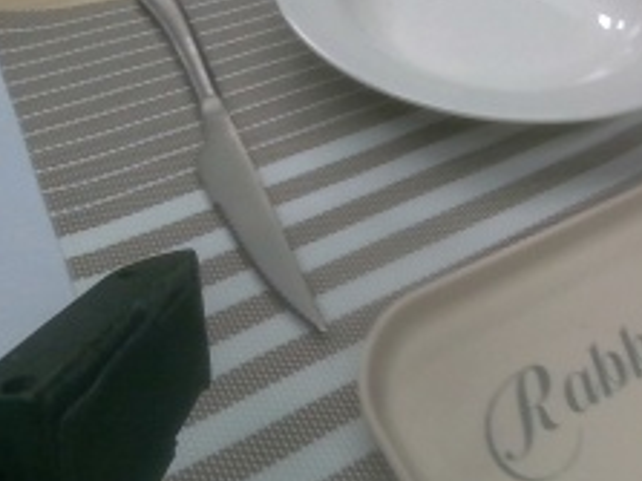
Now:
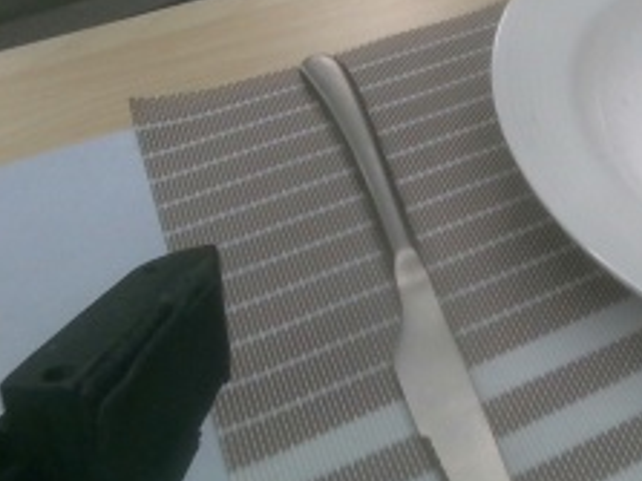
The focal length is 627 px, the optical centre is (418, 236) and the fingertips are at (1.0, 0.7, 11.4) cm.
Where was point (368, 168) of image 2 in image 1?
[185, 51]
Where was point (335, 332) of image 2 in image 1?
[154, 152]
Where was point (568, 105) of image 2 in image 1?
[337, 5]
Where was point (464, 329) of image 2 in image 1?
[255, 147]
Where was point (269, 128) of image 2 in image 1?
[107, 33]
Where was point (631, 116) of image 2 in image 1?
[389, 11]
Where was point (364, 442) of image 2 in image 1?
[171, 215]
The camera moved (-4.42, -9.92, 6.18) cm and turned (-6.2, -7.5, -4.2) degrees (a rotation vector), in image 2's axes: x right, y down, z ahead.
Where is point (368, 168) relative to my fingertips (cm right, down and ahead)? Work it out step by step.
In image 1: (185, 51)
Lens distortion: small
Without the rotation = (185, 51) rotated by (6.2, 7.5, 4.2) degrees = (284, -31)
Parallax in y = -31 - 168 = -199 px
Pixels from centre = -31 - 236 = -267 px
Depth = (focal length * move down - pixels from centre * move ahead) / parallax = (627 * (-9.92) - (-267) * 6.18) / (-199) = (-6219.84 - (-1650.06)) / (-199) = -4569.78 / (-199) = 23.0 cm
Right of the camera = (x - centre x) * depth / focal length = (368 - 418) * 23.0 / 627 = -1.8 cm
Down from the camera = (y - centre y) * depth / focal length = (168 - 236) * 23.0 / 627 = -2.5 cm
From the fingertips = (right, down, depth) - fingertips = (-1.8, -2.5, 23.0) - (1.0, 0.7, 11.4) = (-2.8, -3.2, 11.6) cm
Would the fingertips close on that exact spot? no
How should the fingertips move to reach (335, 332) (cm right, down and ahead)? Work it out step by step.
In image 1: (154, 152)
Lens distortion: small
Without the rotation = (154, 152) rotated by (6.2, 7.5, 4.2) degrees = (251, 71)
Parallax in y = 71 - 332 = -261 px
Pixels from centre = 71 - 236 = -165 px
Depth = (focal length * move down - pixels from centre * move ahead) / parallax = (627 * (-9.92) - (-165) * 6.18) / (-261) = (-6219.84 - (-1019.7)) / (-261) = -5200.14 / (-261) = 19.9 cm
Right of the camera = (x - centre x) * depth / focal length = (335 - 418) * 19.9 / 627 = -2.6 cm
Down from the camera = (y - centre y) * depth / focal length = (332 - 236) * 19.9 / 627 = 3.0 cm
From the fingertips = (right, down, depth) - fingertips = (-2.6, 3.0, 19.9) - (1.0, 0.7, 11.4) = (-3.6, 2.3, 8.5) cm
Would the fingertips close on that exact spot? no
